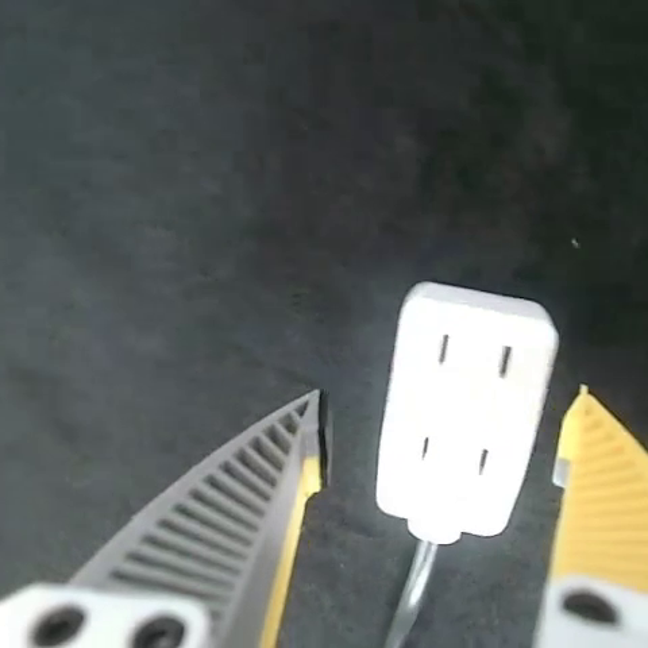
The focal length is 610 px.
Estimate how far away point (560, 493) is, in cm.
15.0
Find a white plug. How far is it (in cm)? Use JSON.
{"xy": [473, 351], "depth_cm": 12.6}
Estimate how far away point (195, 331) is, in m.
0.16
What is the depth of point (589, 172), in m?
0.13
